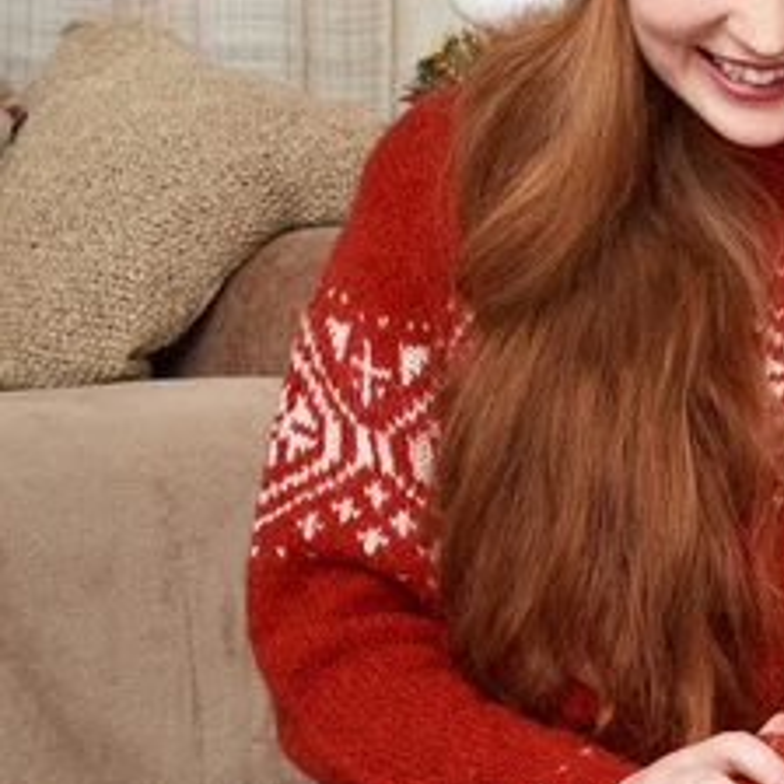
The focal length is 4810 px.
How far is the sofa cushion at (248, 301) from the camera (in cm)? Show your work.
Endpoints: (337, 227), (210, 378)
Real span ≈ 14.3 cm
Apparent span = √((337 - 210)² + (378 - 227)²) = 197 px
Depth = focal length × real span / apparent span = 4810 × 14.3 / 197 = 349.2 cm
